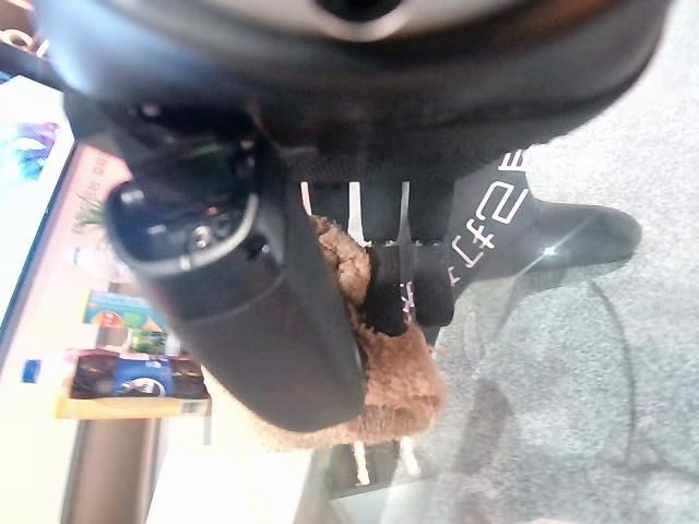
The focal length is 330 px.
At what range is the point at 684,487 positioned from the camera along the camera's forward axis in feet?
1.089

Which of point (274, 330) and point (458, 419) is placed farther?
point (458, 419)

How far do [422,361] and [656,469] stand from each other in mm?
437

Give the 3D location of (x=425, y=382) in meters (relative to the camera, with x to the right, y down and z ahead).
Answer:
(0.027, 0.038, 0.114)

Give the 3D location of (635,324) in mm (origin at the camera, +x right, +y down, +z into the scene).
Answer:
(346, 62, 396)

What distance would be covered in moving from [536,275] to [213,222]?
1.781 feet

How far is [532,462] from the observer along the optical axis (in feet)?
1.518

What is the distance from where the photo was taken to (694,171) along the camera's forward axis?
37.5 cm

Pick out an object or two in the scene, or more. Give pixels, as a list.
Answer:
- cloth [382,371]

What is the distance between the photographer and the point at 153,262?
5.7cm

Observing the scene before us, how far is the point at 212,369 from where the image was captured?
7.5 centimetres

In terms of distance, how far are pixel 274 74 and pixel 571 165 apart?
1.912ft

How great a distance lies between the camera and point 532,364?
485 millimetres

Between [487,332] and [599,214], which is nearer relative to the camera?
[599,214]

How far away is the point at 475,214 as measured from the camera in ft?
0.674

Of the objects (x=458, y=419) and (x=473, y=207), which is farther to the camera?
(x=458, y=419)

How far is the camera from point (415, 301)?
4.46 inches

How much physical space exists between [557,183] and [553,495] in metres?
0.439
